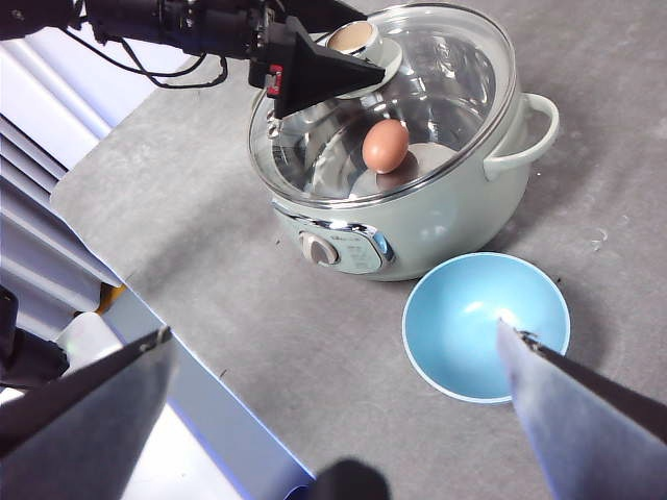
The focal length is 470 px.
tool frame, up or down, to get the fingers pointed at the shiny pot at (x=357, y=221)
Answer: down
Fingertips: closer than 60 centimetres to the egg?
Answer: yes
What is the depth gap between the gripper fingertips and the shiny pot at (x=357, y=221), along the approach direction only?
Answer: approx. 23.5 centimetres
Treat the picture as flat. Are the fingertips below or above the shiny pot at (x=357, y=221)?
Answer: below
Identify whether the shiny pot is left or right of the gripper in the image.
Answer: right
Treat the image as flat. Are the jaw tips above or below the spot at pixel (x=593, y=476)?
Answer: above
